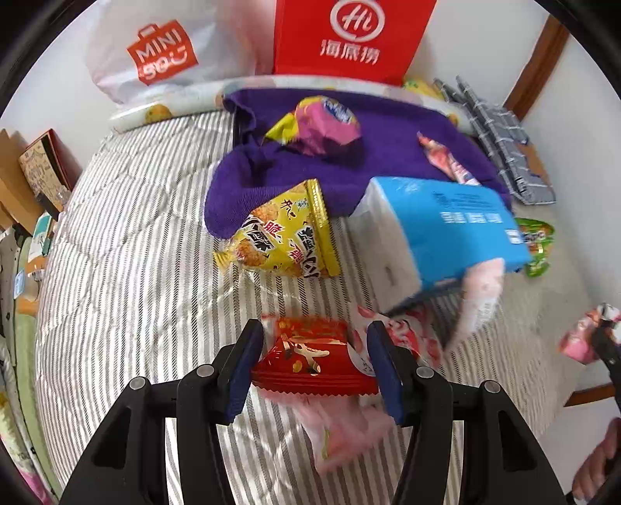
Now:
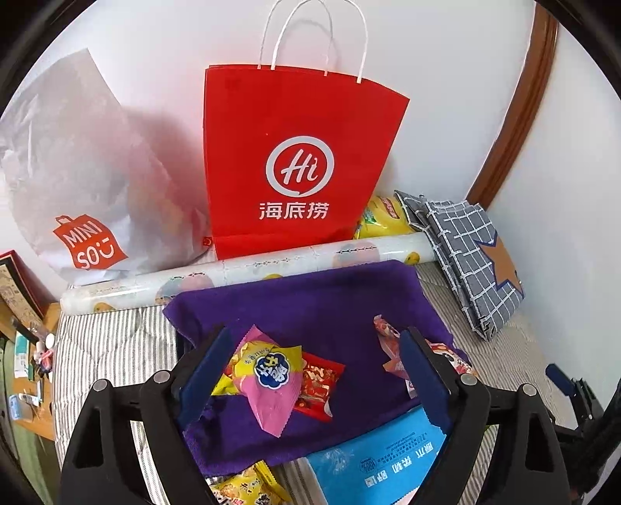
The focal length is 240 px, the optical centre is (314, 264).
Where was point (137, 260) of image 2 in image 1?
[206, 69]
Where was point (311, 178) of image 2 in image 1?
[365, 27]
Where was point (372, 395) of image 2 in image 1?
hidden
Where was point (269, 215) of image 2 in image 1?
[328, 51]
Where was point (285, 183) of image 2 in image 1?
[345, 28]
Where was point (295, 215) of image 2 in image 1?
[351, 56]
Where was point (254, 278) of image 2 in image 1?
[314, 87]
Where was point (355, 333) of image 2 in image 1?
[404, 144]
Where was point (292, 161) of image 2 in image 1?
[351, 12]
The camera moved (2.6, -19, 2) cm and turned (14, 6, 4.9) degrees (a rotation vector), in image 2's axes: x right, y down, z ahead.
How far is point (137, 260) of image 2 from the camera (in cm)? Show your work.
Match in image 1: (206, 69)
Lens distortion: too large to triangulate
Depth: about 23.8 cm
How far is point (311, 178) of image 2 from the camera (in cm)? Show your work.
Match in image 1: (365, 27)
Lens distortion: too large to triangulate
Depth: about 28.5 cm
